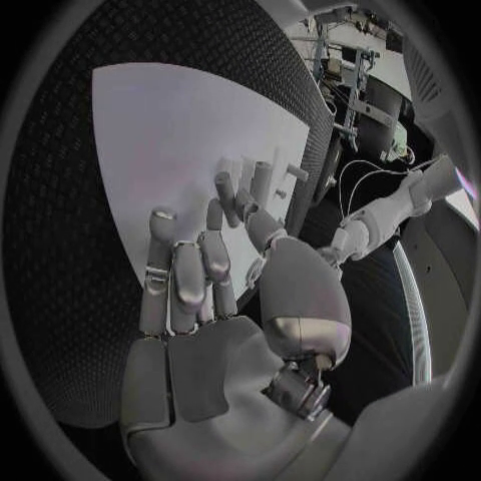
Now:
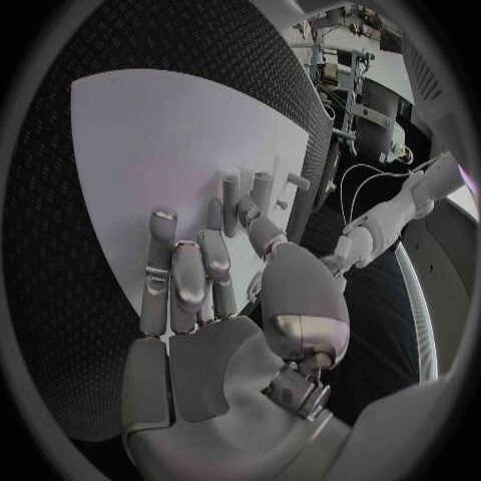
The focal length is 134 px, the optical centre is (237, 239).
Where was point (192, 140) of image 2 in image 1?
[199, 130]
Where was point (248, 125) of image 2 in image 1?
[250, 117]
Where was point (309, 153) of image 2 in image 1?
[309, 146]
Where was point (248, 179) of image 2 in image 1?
[249, 168]
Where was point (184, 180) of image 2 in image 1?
[191, 166]
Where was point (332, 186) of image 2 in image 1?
[332, 181]
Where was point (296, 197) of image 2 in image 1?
[295, 188]
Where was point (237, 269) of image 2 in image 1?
[237, 254]
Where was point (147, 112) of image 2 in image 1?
[160, 103]
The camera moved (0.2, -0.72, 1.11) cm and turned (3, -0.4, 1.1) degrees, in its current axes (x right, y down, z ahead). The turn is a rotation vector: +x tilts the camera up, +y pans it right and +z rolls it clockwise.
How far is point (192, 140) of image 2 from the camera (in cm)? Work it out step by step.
In image 1: (199, 130)
Lens distortion: too large to triangulate
Estimated depth ≈ 9.3 cm
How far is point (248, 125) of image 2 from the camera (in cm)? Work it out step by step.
In image 1: (250, 117)
Lens distortion: too large to triangulate
Estimated depth ≈ 12.7 cm
